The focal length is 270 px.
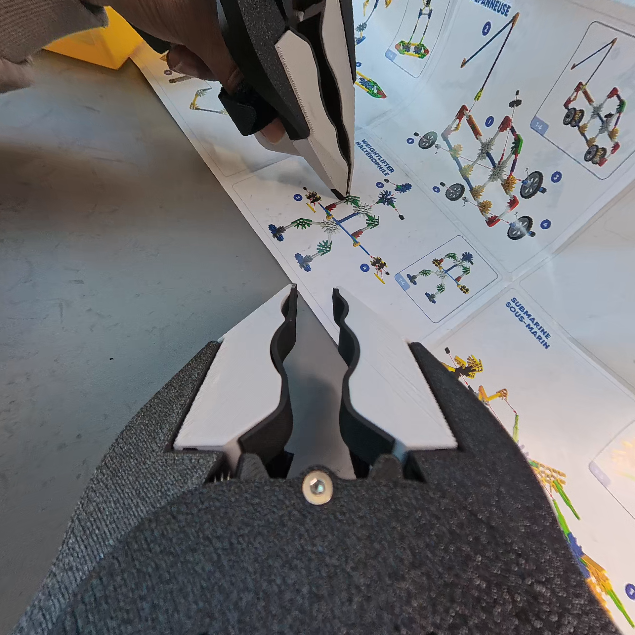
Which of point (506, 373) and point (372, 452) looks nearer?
point (372, 452)

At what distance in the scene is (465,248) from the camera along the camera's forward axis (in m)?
0.212

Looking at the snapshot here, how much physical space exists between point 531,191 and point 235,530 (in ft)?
0.863

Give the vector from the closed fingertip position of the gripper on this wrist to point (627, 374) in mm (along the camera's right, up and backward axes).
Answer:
(203, -52, -21)

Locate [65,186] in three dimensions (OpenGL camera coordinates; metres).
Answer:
(-0.177, 0.092, -0.187)

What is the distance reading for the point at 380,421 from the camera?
0.069m

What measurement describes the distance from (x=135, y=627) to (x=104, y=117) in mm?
306

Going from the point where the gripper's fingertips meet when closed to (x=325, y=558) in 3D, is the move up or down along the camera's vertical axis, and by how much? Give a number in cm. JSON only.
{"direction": "down", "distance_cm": 5.3}

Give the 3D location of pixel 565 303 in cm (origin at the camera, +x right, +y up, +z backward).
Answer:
(17.8, 1.0, -19.1)

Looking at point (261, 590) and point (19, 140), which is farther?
point (19, 140)

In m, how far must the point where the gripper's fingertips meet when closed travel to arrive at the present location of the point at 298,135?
0.091

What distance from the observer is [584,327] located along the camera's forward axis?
0.607 feet

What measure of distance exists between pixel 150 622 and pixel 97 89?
1.115 feet

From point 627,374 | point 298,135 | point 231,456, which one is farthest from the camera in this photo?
point 627,374

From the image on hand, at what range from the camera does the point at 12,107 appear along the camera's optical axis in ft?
0.675

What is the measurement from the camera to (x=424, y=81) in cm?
24.2

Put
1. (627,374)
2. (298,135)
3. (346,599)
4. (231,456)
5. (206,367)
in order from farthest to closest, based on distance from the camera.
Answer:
(627,374) > (298,135) > (206,367) > (231,456) > (346,599)

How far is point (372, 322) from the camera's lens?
0.106 m

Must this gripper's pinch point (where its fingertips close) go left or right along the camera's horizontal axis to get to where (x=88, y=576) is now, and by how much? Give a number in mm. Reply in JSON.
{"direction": "left", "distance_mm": 37}

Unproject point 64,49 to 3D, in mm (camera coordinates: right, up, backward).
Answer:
(-210, 223, -221)

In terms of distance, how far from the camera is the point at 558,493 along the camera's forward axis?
15.6cm

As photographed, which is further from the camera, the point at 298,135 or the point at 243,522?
the point at 298,135

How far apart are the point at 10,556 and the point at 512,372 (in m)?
0.283

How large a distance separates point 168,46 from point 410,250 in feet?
0.683

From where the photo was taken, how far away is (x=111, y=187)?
19.2cm

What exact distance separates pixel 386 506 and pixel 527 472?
0.034 metres

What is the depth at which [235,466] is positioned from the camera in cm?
6.4
